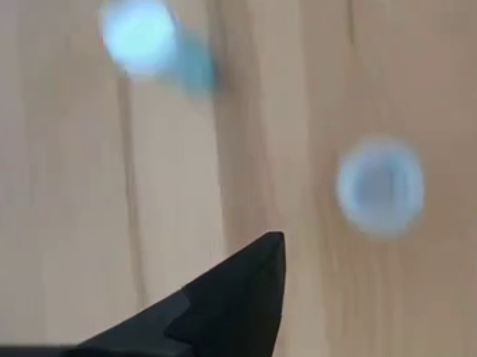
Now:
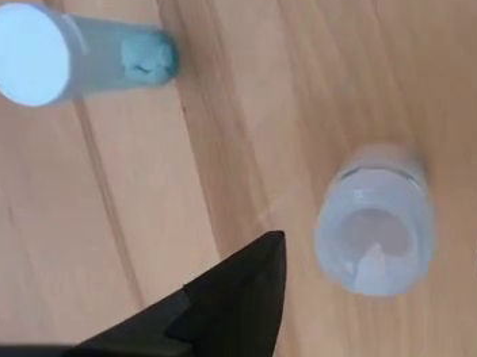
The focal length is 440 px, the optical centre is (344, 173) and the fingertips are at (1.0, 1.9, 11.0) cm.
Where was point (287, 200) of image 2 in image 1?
[292, 204]
